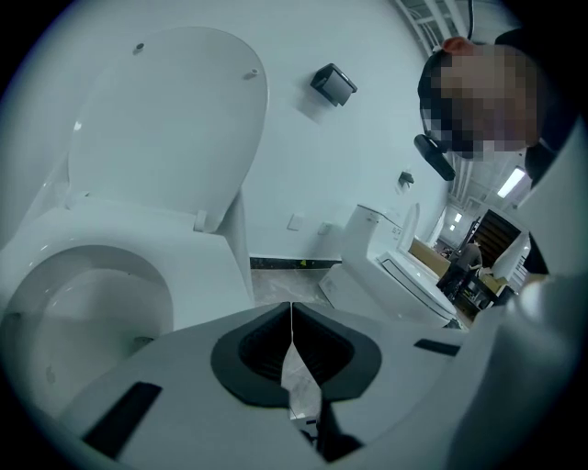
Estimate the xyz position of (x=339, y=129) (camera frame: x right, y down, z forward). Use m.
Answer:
(0.251, -0.555, 0.601)

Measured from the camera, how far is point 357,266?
682mm

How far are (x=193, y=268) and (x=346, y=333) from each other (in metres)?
0.17

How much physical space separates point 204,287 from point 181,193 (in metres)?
0.16

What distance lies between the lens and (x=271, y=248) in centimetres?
81.8

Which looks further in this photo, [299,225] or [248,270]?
[299,225]

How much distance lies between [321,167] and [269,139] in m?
0.30

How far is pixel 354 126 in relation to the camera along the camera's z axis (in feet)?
2.03

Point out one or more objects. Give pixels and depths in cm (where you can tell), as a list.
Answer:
- small dark fixture (332,84)
- white wall (349,155): 71.3 cm

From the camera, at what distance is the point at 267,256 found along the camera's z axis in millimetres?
838

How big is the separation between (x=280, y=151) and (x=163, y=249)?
579 millimetres

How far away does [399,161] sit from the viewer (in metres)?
0.94

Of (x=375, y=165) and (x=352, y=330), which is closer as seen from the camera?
(x=352, y=330)

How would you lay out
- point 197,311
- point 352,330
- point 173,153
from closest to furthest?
point 352,330
point 197,311
point 173,153

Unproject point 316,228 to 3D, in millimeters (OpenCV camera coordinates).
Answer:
(162, -46, 895)

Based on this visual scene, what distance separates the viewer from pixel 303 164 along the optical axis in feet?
2.07

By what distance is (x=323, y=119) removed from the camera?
1.782ft

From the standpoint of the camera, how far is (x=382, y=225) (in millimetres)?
659
